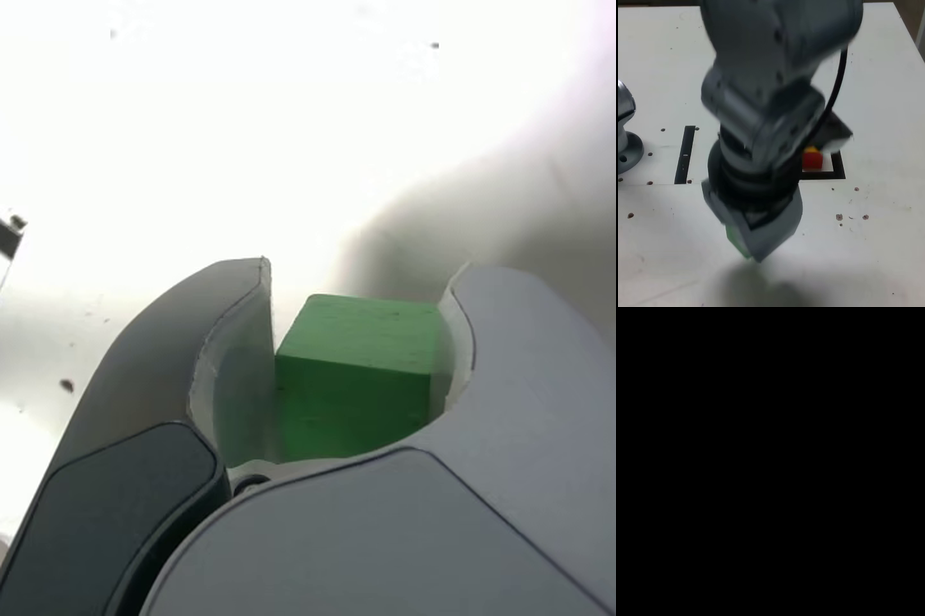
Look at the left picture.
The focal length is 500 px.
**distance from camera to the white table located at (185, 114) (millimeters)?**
About 203 mm

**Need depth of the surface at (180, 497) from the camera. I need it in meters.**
About 0.064 m

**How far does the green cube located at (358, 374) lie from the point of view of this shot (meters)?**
About 0.119 m

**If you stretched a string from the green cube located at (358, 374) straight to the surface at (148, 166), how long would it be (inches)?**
About 5.9 in

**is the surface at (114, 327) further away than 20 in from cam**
No

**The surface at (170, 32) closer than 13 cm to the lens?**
No

